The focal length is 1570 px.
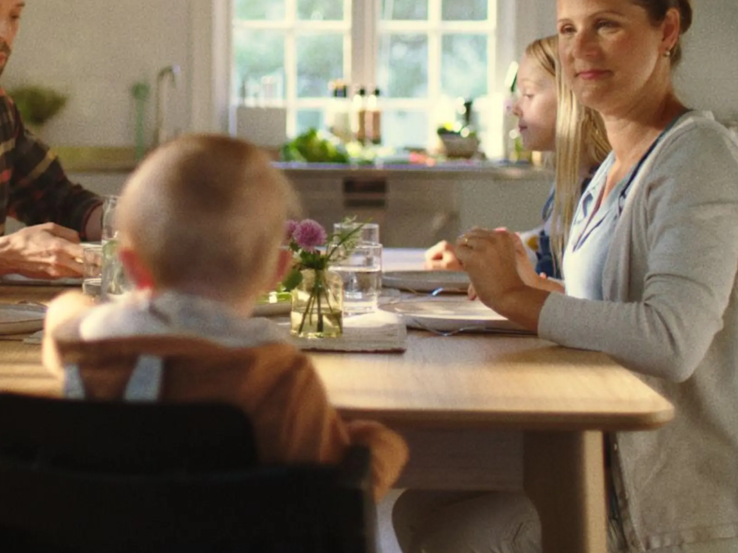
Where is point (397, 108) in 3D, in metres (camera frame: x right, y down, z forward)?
(0.10, -0.64, 5.99)

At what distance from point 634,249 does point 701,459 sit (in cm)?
28

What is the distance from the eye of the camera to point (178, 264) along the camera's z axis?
1.37m

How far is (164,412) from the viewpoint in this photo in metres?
1.17

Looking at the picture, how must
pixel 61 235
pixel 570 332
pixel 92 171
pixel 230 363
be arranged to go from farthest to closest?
1. pixel 92 171
2. pixel 61 235
3. pixel 570 332
4. pixel 230 363

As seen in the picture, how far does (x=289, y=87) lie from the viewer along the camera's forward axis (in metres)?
5.97

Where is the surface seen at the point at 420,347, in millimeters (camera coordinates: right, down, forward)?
(63, 87, 1957)

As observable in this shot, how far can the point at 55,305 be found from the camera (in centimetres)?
156

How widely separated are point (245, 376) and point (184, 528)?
0.59 ft

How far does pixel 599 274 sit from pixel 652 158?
0.63 feet

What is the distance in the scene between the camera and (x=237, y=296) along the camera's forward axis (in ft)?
4.58

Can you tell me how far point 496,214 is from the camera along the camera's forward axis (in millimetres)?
5200

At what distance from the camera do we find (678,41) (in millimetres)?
2262

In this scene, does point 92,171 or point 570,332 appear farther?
point 92,171

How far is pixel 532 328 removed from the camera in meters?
1.97

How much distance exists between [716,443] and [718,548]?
5.0 inches

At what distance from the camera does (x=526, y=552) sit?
1.98 metres

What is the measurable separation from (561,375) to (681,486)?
0.29 meters

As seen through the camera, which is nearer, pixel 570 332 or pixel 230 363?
pixel 230 363

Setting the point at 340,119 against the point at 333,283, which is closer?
the point at 333,283

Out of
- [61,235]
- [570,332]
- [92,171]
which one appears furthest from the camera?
[92,171]

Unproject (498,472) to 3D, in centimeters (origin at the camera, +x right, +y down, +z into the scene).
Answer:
(14, 22, 180)

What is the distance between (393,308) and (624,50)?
1.58 feet
